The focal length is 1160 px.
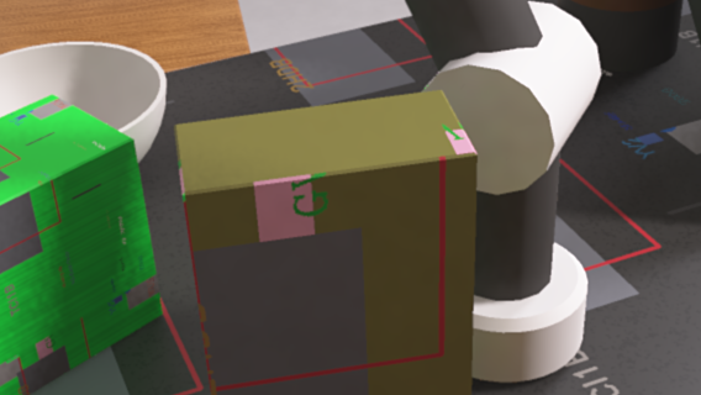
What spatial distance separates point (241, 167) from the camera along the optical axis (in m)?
0.34

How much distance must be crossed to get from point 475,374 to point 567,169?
0.583ft

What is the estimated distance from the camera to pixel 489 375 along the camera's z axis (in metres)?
0.49

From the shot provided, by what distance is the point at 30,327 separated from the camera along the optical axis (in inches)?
18.94

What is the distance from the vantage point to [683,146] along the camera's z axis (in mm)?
643

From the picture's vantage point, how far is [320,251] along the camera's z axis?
0.35 m

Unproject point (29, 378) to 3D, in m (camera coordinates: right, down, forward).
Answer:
(-0.138, 0.078, 0.491)

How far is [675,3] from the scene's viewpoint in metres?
0.71

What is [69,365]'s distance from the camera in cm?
50.6

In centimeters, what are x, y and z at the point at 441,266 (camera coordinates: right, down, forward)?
(2.8, 2.1, 36.3)

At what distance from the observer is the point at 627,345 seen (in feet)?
1.67

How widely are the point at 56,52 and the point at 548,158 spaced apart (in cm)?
35.0

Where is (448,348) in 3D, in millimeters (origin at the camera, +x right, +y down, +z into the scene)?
(32, 50, 382)

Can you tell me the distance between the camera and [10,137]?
488 millimetres
